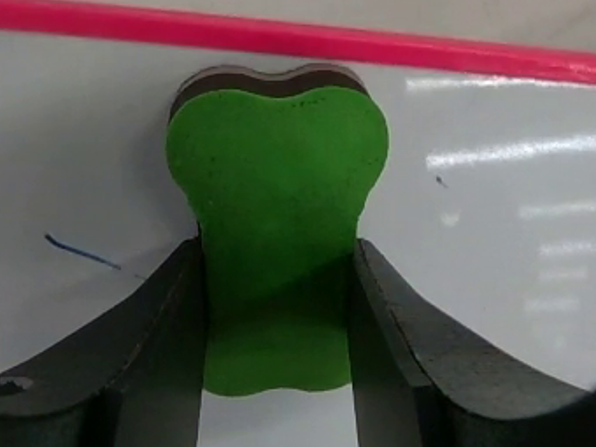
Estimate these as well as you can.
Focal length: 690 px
[request] Determine the additional camera distance of the surface at (267, 244) over the surface at (92, 405). Use meters. Round it. Digits only.
[reply] 0.07
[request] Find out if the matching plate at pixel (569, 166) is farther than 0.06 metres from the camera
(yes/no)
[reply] Can't see any matching plate.
[request] The green eraser at pixel (279, 183): less than 0.05 metres from camera? (yes/no)
[reply] No.
